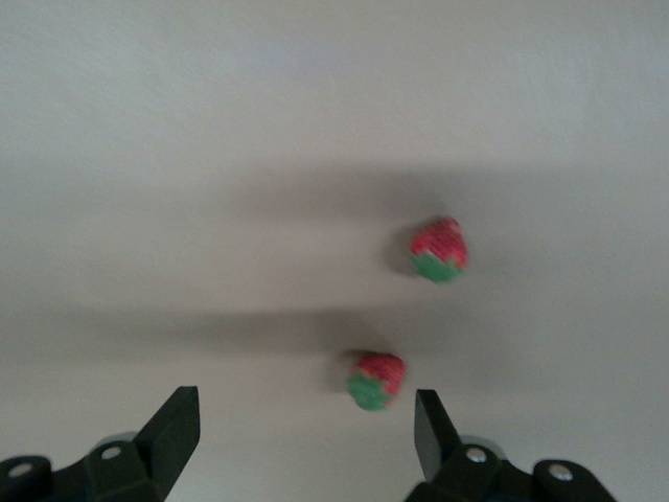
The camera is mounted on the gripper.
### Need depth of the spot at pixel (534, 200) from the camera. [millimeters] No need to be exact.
238 millimeters

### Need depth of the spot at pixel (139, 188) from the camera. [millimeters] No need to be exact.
216 millimeters

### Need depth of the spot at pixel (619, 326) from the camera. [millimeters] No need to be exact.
270 millimeters

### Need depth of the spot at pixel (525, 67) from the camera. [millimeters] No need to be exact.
215 millimeters

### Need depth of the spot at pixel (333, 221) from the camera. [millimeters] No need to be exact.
231 millimeters

